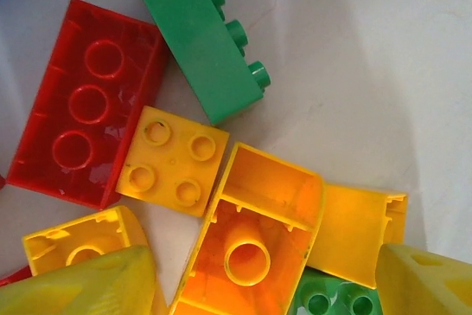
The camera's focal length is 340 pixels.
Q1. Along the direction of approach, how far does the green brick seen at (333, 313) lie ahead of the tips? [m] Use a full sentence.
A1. The forward distance from the fingertips along the gripper's axis to the green brick seen at (333, 313) is 0.012 m.

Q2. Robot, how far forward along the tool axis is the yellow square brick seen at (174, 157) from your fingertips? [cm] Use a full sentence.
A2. The remaining forward travel before the fingers are even with the yellow square brick seen at (174, 157) is 3.2 cm.

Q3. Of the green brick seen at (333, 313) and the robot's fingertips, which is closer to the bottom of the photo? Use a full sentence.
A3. The green brick seen at (333, 313) is nearer the bottom of the photo than the robot's fingertips.

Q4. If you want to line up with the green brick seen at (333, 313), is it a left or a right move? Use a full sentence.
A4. The green brick seen at (333, 313) is positioned to the gripper's right.

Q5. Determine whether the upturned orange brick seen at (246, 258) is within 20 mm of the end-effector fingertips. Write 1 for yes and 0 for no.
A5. 1

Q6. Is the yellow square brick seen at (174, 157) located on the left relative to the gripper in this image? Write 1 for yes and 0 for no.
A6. 1

